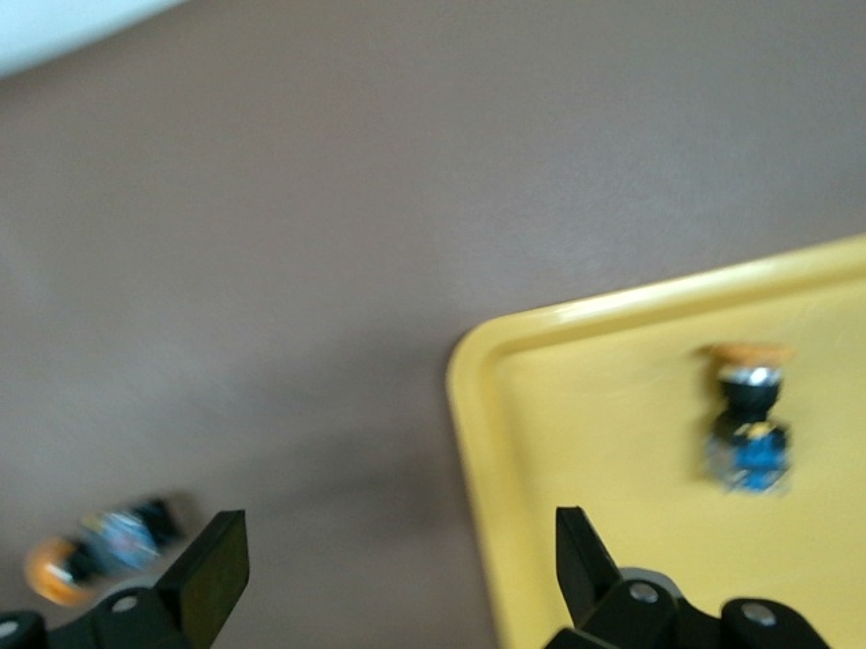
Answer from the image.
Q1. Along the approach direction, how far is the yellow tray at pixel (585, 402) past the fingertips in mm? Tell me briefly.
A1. 147 mm.

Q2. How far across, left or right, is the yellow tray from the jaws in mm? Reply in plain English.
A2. 101 mm to the right to line up with the yellow tray.

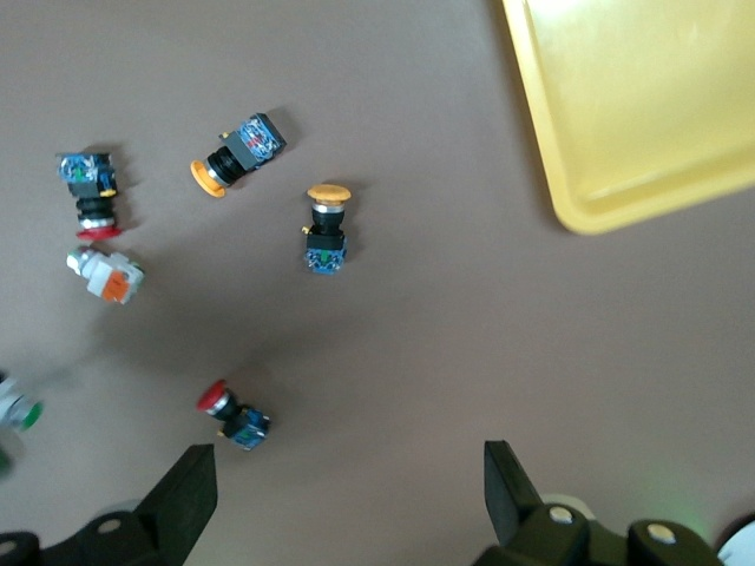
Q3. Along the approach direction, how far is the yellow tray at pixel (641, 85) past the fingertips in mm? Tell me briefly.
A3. 237 mm.

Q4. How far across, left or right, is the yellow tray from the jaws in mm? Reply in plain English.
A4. 231 mm to the right to line up with the yellow tray.

